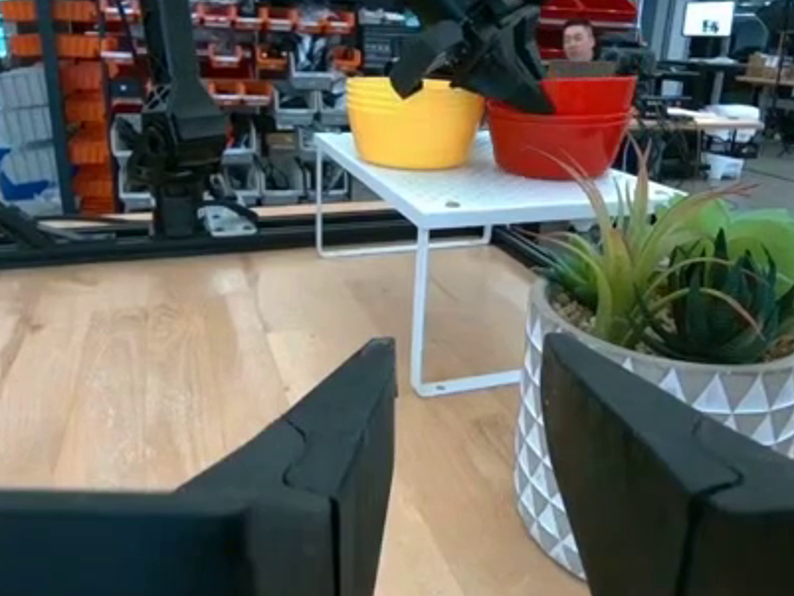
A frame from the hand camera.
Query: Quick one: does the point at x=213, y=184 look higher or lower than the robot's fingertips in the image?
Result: Higher.
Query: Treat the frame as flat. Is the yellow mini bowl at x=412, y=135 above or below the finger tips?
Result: Above.
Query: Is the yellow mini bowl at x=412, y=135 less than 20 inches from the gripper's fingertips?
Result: Yep.
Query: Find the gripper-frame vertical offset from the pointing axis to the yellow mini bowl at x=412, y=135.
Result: 1.5 inches down.
